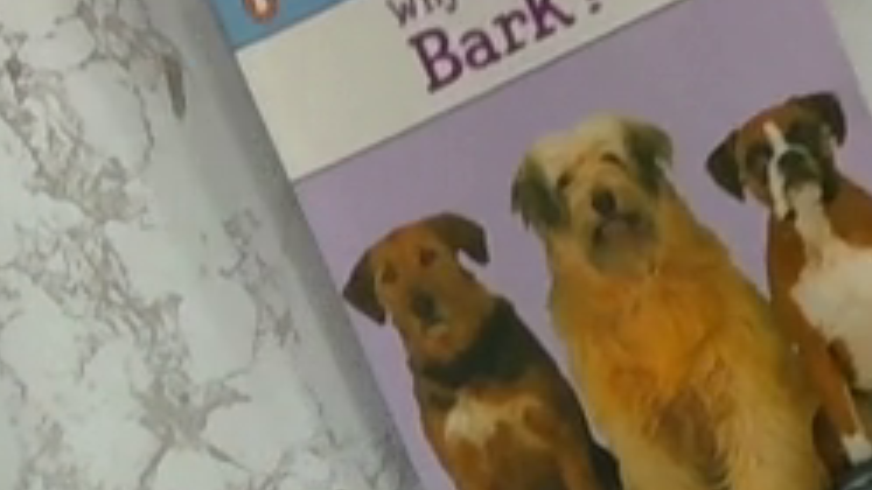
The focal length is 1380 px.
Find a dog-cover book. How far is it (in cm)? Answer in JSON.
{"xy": [551, 78], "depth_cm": 35.9}
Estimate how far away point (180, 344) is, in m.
0.394
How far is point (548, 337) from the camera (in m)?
0.369
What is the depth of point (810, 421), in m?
0.359
